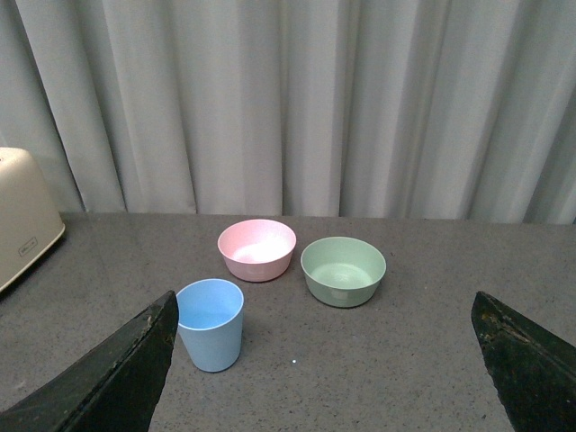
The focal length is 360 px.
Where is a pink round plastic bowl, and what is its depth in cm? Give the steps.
Location: (256, 247)
Endpoints: (220, 250), (292, 250)
Size in pixels = 292 - 220 = 72 px
True size ≈ 11.3 cm
Distance from the camera = focal length × true size / size in pixels = 360 × 11.3 / 72 = 56.5 cm
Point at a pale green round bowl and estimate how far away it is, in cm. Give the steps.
Location: (345, 267)
Endpoints: (304, 272), (384, 272)
Size in pixels = 384 - 304 = 80 px
True size ≈ 11.3 cm
Distance from the camera = focal length × true size / size in pixels = 360 × 11.3 / 80 = 50.9 cm
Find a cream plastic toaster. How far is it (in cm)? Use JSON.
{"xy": [31, 222], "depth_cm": 54.7}
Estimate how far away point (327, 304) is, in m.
0.49
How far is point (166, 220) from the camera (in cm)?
69.5
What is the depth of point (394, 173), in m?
0.68
